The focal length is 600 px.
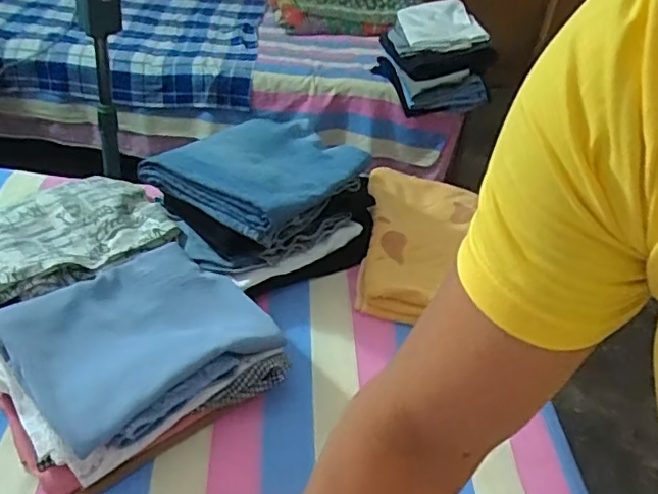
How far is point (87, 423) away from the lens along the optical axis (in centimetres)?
53.0

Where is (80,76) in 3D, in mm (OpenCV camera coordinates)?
(-653, -449, 1524)

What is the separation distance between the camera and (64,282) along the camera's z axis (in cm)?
69.6

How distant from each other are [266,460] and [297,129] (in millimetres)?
514

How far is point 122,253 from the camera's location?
2.475 ft

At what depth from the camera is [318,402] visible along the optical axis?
73.2 cm

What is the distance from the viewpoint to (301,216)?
76.7 centimetres

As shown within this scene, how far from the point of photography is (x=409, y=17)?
1588 mm

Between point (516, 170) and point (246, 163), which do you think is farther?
point (246, 163)

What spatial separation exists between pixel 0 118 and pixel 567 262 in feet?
5.292

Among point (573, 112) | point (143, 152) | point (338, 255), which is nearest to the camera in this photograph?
point (573, 112)

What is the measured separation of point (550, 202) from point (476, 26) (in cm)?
142.1

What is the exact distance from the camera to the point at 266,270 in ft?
2.541

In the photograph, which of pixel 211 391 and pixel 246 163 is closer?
pixel 211 391

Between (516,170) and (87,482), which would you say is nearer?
(516,170)

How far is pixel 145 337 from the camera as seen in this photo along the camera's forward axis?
64.4 centimetres

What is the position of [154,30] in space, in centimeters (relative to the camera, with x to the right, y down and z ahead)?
(-50.8, -63.2, 170.8)

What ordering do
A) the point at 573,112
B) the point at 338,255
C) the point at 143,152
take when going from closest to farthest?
the point at 573,112, the point at 338,255, the point at 143,152

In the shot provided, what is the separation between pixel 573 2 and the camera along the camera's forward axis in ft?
7.991

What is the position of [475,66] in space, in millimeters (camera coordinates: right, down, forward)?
(352, -433, 1467)

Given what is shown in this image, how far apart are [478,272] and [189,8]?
1.899 metres

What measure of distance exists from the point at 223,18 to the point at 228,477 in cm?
159.6

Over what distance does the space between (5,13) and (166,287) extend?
1.317 m
